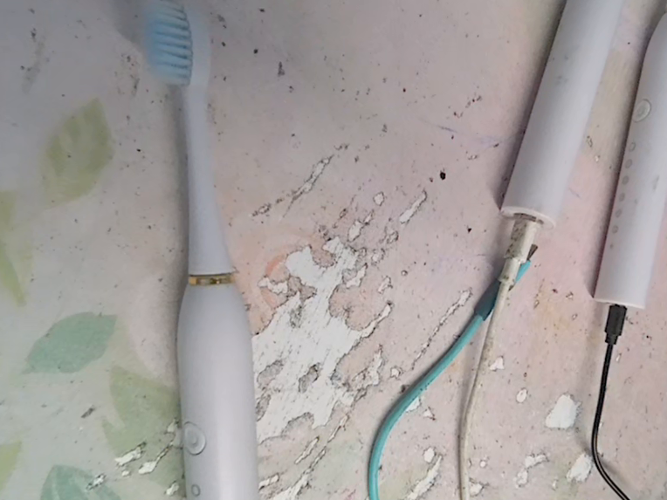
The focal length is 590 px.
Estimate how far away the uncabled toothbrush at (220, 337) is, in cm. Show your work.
True size ~ 2.3 cm
Edges: (177, 342), (250, 334)
Size in pixels = sqrt((250 - 177)**2 + (342 - 334)**2) = 73 px
Distance from the camera = focal length * true size / size in pixels = 590 * 2.3 / 73 = 18.6 cm
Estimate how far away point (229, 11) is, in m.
0.191
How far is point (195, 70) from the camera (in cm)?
18.0
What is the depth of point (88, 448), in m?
0.189
